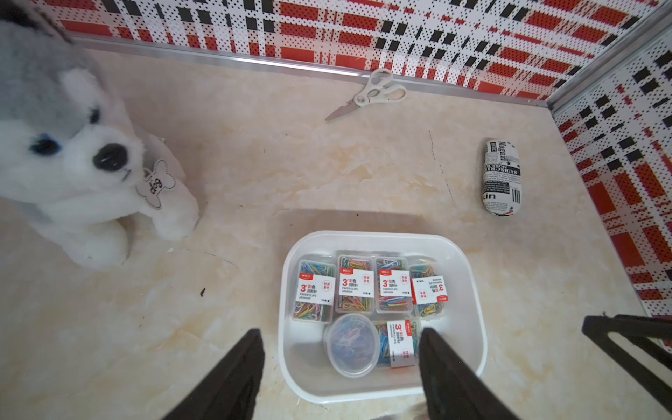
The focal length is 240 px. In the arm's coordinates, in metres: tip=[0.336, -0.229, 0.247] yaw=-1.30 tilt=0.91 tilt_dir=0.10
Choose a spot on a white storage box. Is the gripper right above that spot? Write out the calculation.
White storage box: pixel (320, 385)
Going straight down, the gripper lands at: (300, 327)
Offset right in the image ≈ 0.022 m
Offset up in the image ≈ -0.051 m
Image right, in the arm's axes = (cos(yaw), sin(yaw)) = (cos(-1.30), sin(-1.30)) = (0.267, -0.964)
Image up, in the arm's axes = (-sin(yaw), cos(yaw)) = (0.964, 0.267)
Move = offset right × image right + offset up × image up = 0.022 × (0.267, -0.964) + (-0.051) × (0.964, 0.267) = (-0.043, -0.035) m
New position = tip + move = (0.336, -0.229) + (-0.043, -0.035) = (0.293, -0.264) m
Length of the move = √((-0.043)² + (-0.035)²) = 0.055 m
Lined up (within 0.02 m)? 0.055 ≥ 0.02, so no
